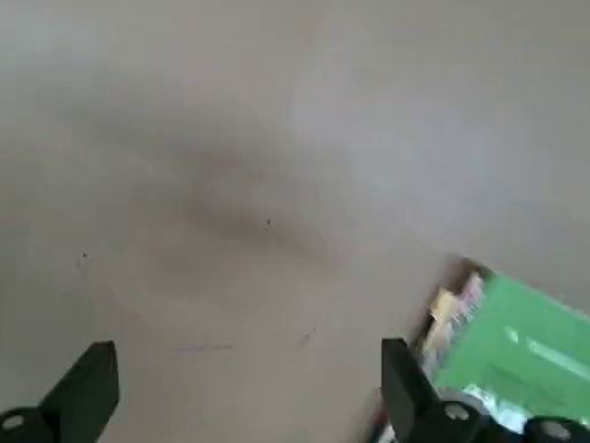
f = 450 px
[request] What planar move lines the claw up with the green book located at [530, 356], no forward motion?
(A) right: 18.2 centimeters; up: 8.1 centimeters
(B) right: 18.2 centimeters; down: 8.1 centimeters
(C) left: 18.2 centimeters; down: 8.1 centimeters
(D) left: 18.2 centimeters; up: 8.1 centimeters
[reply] (B)
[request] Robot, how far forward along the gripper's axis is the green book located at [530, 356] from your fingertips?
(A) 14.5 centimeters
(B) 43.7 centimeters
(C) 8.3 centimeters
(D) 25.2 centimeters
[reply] (A)
